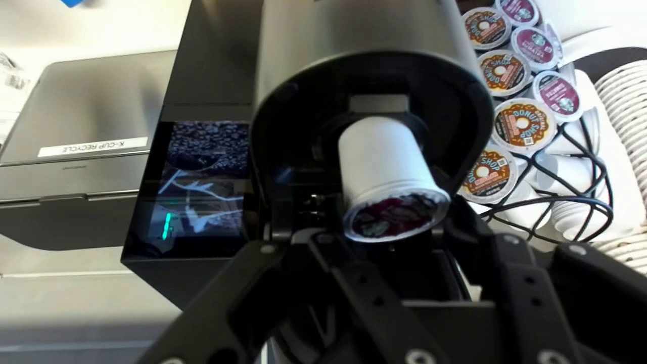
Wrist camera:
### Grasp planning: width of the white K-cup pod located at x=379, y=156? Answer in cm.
3.5 cm

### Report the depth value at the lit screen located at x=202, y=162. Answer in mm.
260 mm

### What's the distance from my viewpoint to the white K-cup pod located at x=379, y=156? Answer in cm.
14.7 cm

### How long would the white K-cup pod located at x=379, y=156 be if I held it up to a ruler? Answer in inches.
2.1 in

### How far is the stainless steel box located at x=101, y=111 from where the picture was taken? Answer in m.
0.428 m

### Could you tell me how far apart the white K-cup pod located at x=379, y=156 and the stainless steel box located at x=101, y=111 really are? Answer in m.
0.403 m

